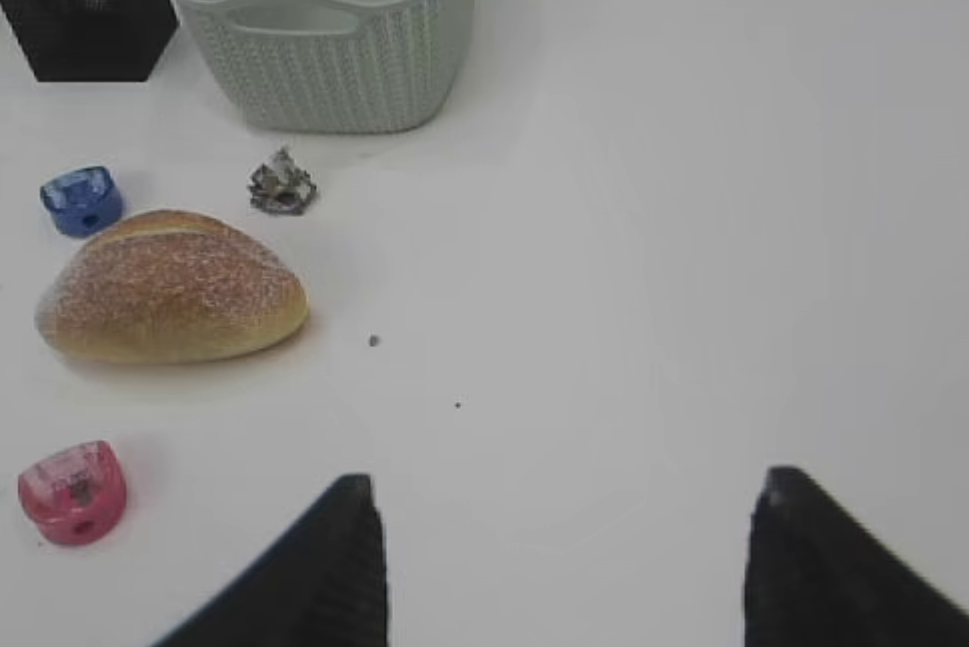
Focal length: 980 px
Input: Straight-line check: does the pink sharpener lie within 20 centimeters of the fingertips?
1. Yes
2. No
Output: 2. No
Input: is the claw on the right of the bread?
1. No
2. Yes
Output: 2. Yes
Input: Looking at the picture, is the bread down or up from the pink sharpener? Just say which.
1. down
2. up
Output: 2. up
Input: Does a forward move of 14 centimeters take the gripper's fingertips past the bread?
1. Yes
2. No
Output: 2. No
